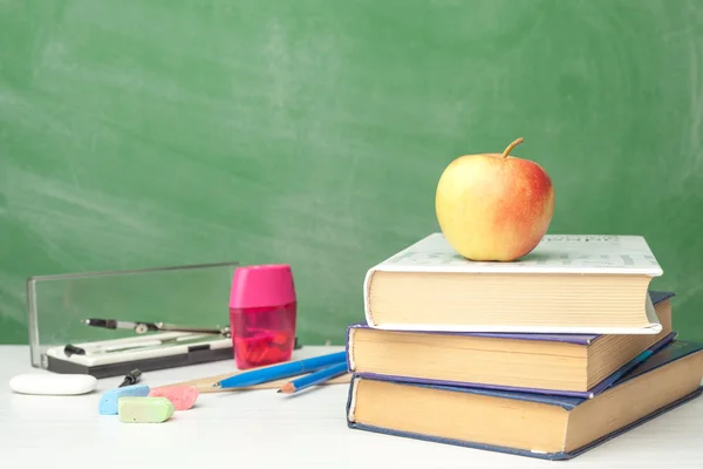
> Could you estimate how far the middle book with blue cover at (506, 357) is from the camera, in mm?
850 mm.
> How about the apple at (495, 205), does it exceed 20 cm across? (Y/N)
N.
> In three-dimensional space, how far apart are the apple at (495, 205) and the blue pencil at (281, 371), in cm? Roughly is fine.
23 cm.
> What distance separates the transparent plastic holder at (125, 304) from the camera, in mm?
1131 mm.
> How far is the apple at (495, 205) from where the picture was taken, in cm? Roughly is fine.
88 cm.
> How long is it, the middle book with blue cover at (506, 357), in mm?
194 mm.
